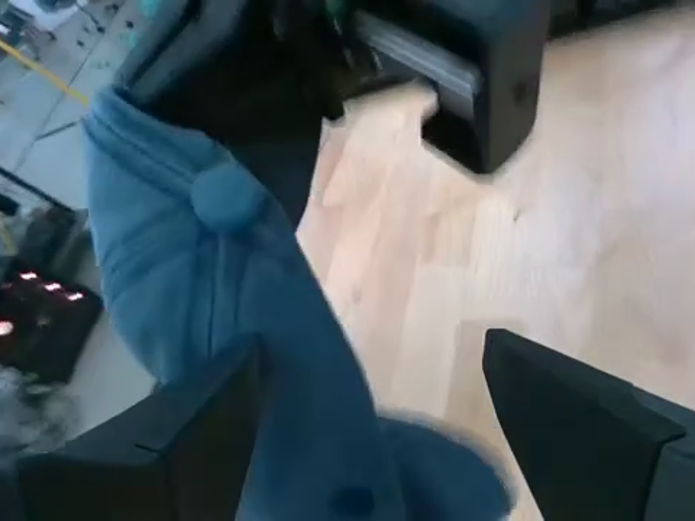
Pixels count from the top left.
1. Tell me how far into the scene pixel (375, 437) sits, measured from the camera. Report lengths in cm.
10.7 centimeters
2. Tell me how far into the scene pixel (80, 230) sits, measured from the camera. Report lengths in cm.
281.7 centimeters
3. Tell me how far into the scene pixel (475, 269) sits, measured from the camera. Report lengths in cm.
38.6 centimeters
